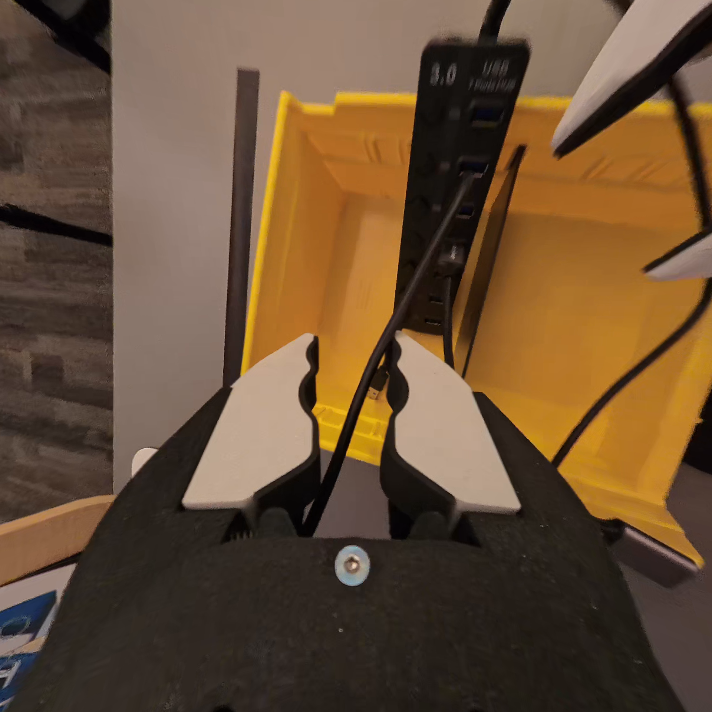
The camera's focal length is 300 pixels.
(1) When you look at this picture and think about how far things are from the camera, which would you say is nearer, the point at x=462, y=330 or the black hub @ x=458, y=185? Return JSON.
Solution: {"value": "black hub @ x=458, y=185"}
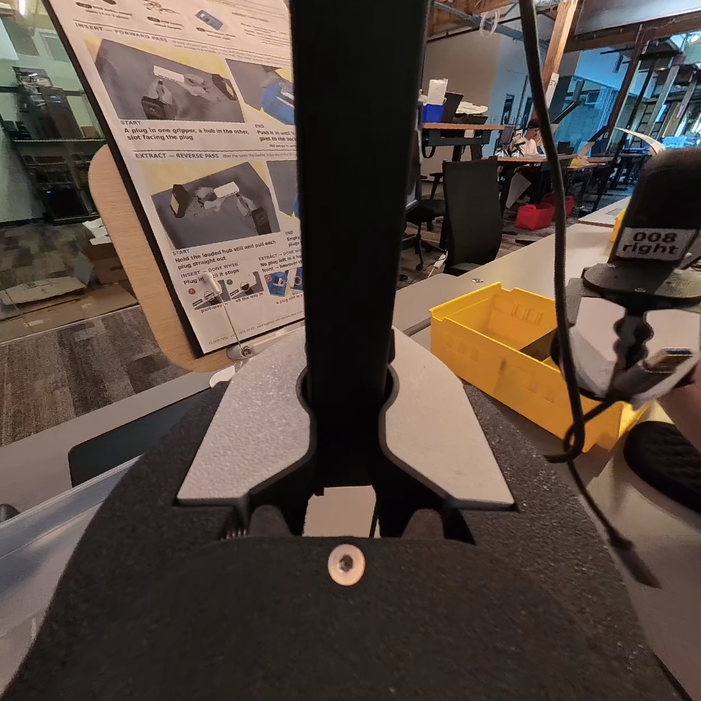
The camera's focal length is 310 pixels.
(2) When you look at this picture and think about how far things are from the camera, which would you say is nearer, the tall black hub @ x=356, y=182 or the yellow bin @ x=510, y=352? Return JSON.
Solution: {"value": "tall black hub"}
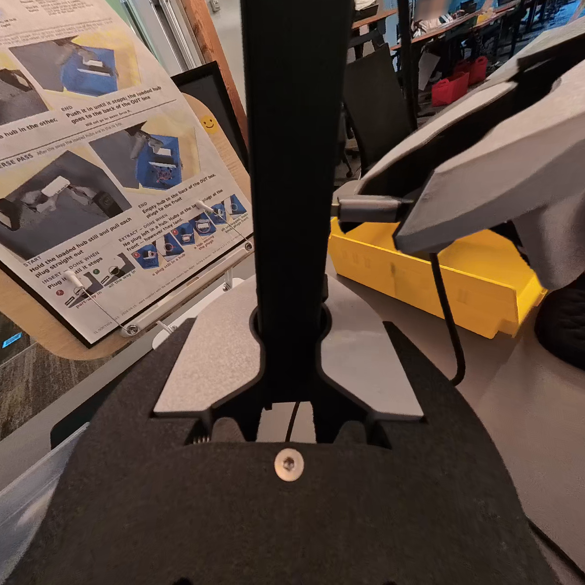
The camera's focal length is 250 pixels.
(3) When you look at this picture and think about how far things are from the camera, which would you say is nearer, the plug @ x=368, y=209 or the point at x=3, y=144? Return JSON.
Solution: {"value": "plug @ x=368, y=209"}
